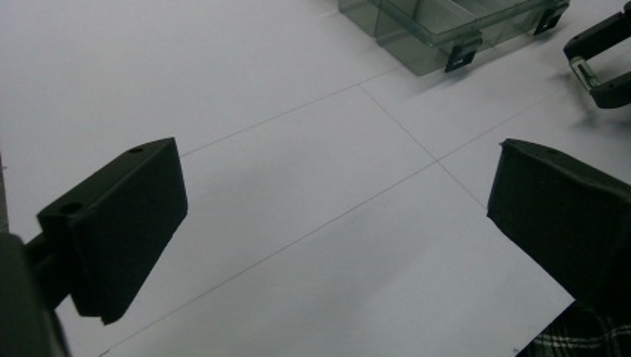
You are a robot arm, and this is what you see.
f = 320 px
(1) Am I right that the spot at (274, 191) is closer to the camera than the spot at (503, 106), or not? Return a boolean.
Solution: true
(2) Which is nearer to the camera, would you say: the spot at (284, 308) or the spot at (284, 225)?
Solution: the spot at (284, 308)
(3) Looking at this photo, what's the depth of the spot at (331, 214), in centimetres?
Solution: 19.6 cm
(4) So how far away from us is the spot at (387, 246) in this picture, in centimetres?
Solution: 18.6 cm
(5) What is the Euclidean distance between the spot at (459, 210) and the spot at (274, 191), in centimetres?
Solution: 11.6 cm
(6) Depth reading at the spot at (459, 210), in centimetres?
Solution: 20.1 cm
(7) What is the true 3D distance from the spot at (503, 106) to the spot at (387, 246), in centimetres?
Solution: 16.3 cm
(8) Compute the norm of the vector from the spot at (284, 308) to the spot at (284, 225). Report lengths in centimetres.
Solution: 4.7 cm
